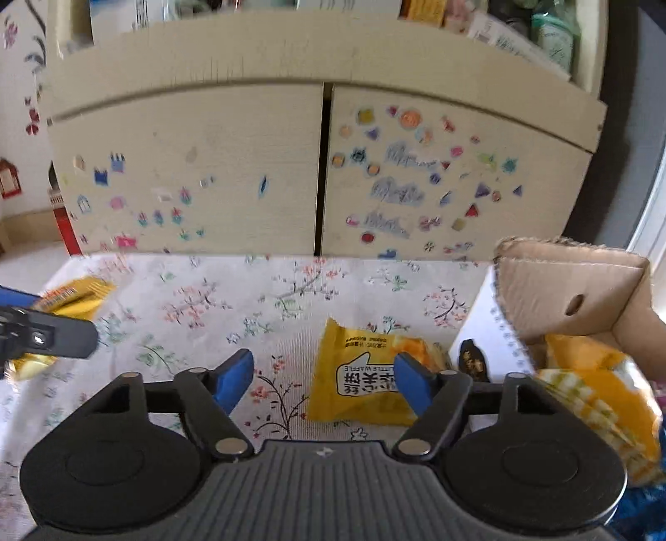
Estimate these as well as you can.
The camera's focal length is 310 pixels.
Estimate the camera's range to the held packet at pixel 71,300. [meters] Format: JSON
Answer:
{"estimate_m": 0.109}
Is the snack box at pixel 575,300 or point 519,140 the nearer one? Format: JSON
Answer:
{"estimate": "snack box at pixel 575,300"}
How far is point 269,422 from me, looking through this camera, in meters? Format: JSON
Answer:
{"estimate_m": 0.150}
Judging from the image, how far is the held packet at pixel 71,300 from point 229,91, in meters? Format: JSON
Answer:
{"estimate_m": 0.170}
